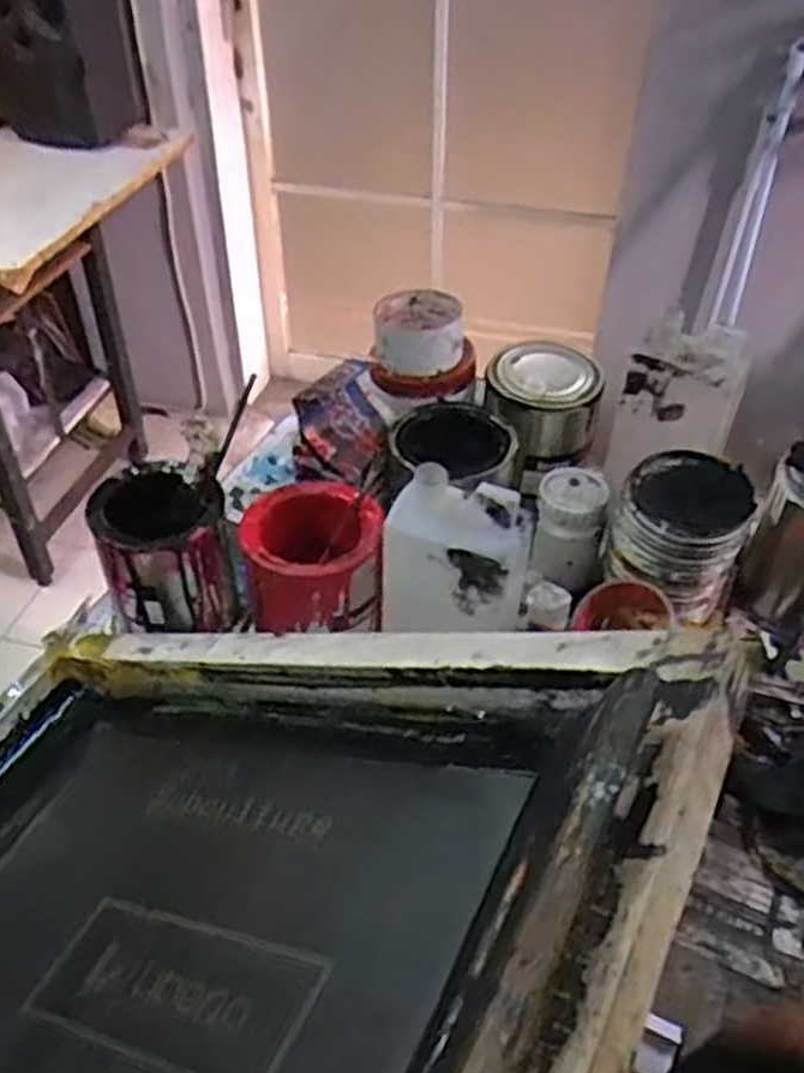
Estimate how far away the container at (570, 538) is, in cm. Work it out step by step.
Endpoints: (592, 468), (570, 594)
Physical size ≈ 11.6 cm
Size in pixels = √((592 - 570)² + (594 - 468)²) = 128 px
Focal length ≈ 900 px
Distance from the camera = focal length · physical size / size in pixels = 900 · 11.6 / 128 = 81.6 cm
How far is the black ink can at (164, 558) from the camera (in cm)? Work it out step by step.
Endpoints: (163, 464), (163, 632)
Physical size ≈ 14.2 cm
Size in pixels = 632 - 464 = 168 px
Distance from the camera = focal length · physical size / size in pixels = 900 · 14.2 / 168 = 76.1 cm
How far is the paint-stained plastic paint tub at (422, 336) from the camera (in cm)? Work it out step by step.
Endpoints: (422, 289), (422, 398)
Physical size ≈ 10.2 cm
Size in pixels = 398 - 289 = 109 px
Distance from the camera = focal length · physical size / size in pixels = 900 · 10.2 / 109 = 84.2 cm
